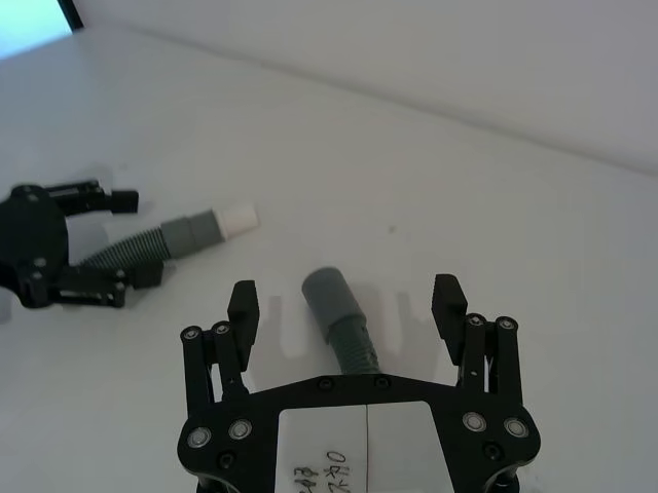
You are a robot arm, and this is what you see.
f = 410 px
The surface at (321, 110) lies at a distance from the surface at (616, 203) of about 26.0 cm.
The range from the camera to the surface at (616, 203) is 31.1 cm.
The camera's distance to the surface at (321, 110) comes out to 38.3 cm.
